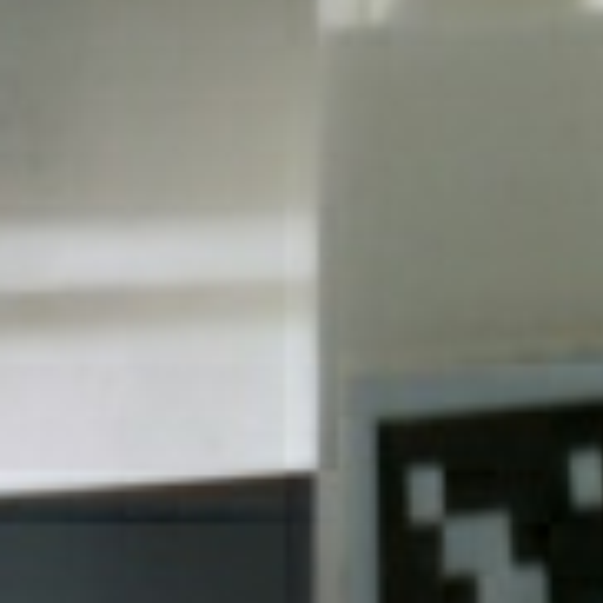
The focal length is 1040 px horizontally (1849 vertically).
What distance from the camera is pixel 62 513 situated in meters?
0.214

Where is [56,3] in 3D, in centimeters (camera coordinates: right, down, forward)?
(-3.2, -2.2, 14.6)

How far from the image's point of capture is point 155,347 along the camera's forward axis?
14.2 centimetres

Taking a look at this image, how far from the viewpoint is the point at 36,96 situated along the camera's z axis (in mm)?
140

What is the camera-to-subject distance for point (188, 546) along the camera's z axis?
22.1 cm

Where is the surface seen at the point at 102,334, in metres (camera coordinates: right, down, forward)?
(-0.025, 0.002, 0.141)

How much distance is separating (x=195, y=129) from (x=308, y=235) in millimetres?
16

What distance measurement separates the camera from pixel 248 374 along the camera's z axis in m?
0.144

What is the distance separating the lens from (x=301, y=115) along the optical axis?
0.139 metres

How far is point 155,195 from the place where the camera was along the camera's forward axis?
0.134 metres

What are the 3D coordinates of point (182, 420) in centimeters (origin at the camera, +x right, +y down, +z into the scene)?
(-1.6, 0.9, 14.7)

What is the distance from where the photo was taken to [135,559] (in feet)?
0.729

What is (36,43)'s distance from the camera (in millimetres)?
143

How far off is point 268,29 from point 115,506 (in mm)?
88
